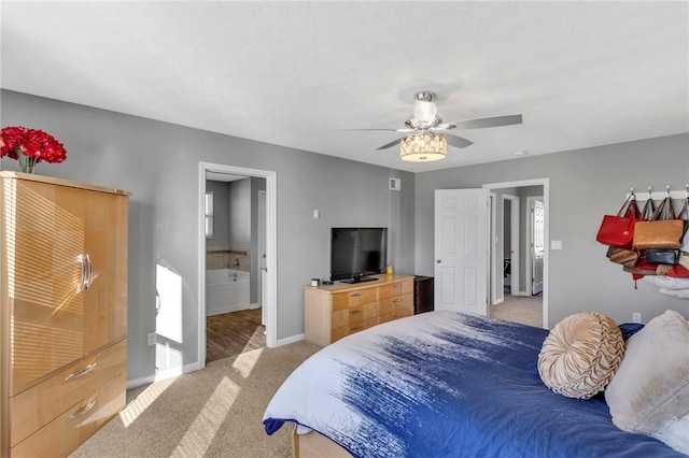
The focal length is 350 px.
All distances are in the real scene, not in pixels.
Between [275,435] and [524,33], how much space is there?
111 inches

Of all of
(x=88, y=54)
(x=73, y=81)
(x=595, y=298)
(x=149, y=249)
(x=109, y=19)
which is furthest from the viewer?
(x=595, y=298)

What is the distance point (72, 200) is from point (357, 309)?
3.06 metres

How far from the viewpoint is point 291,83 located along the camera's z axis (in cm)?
239

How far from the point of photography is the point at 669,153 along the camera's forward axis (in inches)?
147

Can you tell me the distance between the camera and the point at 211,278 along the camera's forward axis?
6.02 metres

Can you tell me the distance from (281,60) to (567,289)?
171 inches

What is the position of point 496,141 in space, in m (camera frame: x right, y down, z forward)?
(1.73, -0.99, 3.94)

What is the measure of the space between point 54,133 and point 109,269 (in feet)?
3.83

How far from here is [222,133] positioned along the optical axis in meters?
3.65

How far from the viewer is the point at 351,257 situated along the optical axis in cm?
479

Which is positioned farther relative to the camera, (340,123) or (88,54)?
(340,123)

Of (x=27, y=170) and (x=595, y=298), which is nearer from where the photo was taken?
(x=27, y=170)

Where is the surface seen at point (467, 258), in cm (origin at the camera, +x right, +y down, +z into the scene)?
(185, 44, 523)

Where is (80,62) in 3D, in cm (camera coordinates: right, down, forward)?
(-161, -101, 212)

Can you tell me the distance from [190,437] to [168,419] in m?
0.32

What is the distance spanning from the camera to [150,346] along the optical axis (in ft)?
10.3

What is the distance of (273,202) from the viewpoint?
4102 millimetres

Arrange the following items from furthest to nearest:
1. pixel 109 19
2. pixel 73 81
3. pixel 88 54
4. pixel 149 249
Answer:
1. pixel 149 249
2. pixel 73 81
3. pixel 88 54
4. pixel 109 19

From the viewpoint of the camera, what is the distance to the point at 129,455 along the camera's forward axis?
2139 millimetres

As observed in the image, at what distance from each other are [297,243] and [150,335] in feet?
6.05

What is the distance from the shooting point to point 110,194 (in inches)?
99.9

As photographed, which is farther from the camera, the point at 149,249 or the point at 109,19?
the point at 149,249
